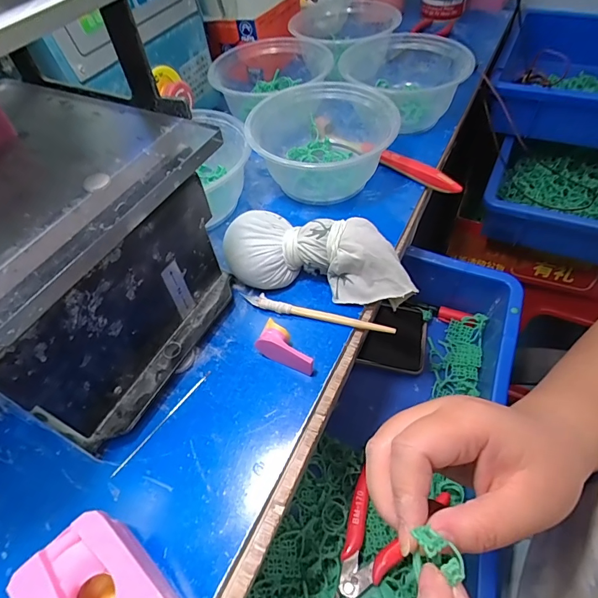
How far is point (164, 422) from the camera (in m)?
0.269
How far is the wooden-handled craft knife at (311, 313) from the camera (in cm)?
30.8
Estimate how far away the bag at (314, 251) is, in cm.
31.5
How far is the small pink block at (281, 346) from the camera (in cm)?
28.5
